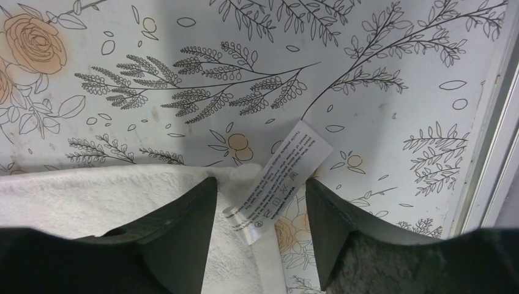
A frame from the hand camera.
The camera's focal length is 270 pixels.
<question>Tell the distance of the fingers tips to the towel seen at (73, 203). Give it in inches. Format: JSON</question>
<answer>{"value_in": 4.8}</answer>
